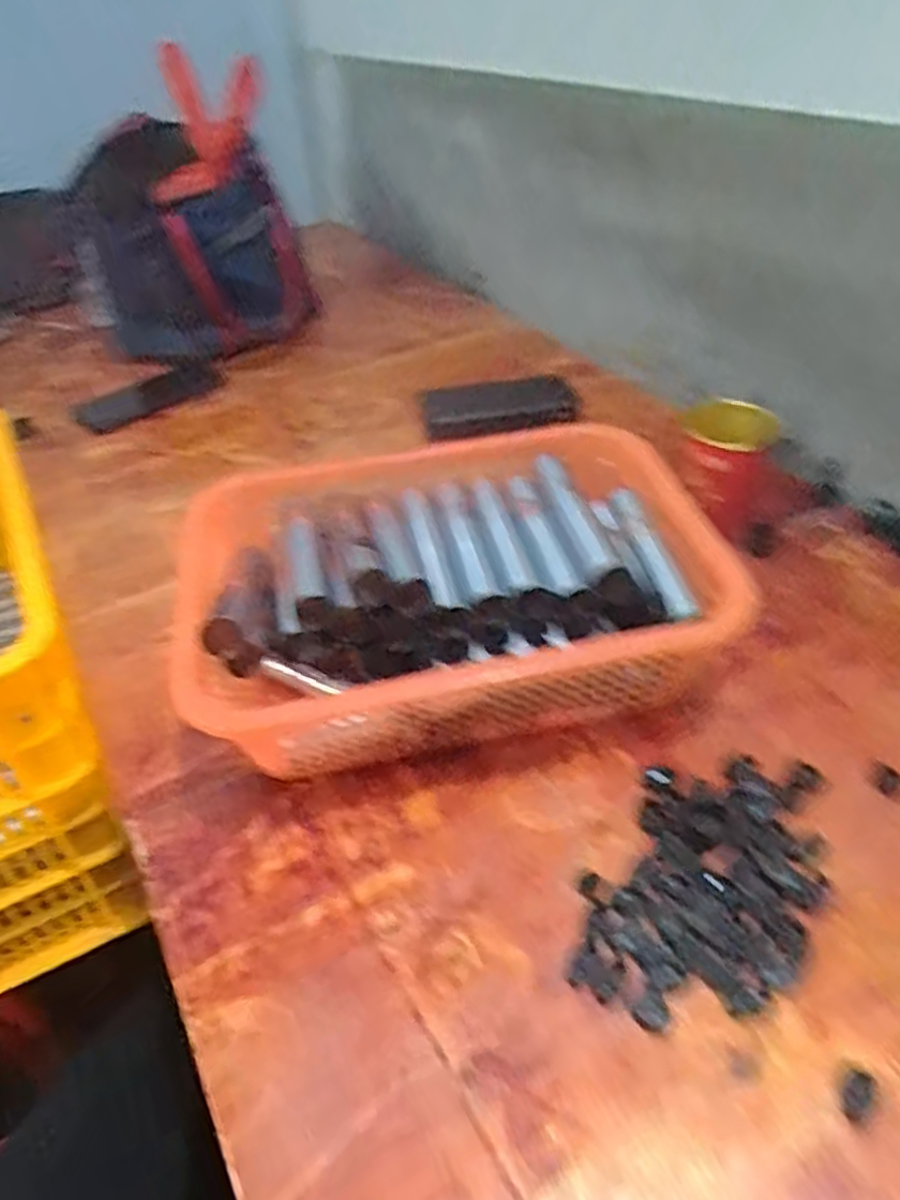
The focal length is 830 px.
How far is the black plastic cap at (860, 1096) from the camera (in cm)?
35.9
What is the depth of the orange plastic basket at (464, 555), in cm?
57.7
